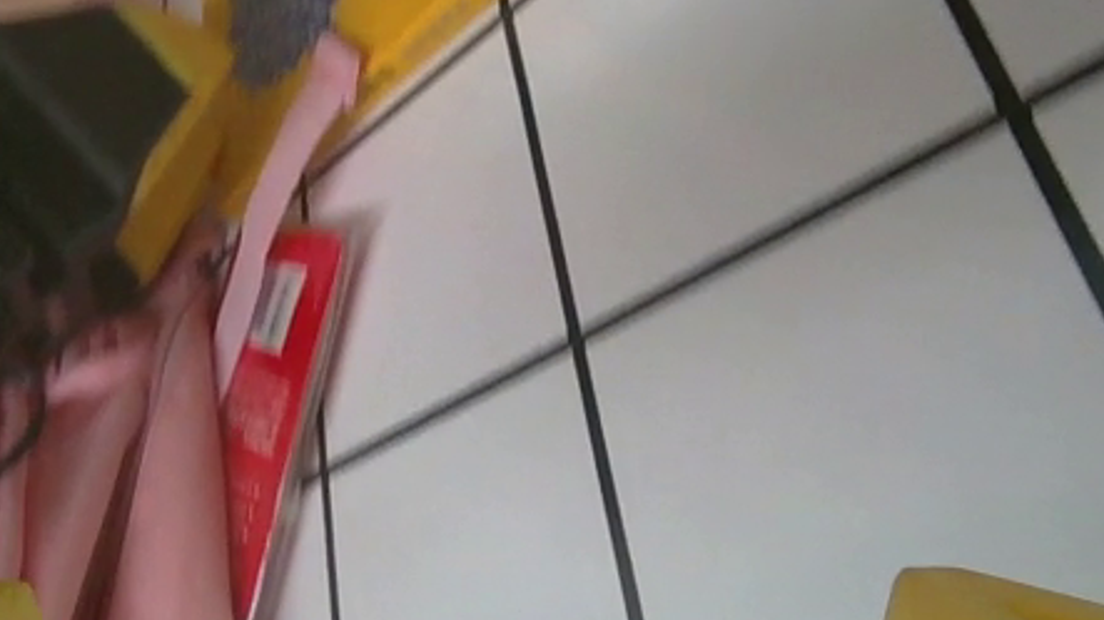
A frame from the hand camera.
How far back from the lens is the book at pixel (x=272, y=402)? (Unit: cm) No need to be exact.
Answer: About 30 centimetres
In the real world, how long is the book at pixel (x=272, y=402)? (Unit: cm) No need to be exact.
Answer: About 11 centimetres
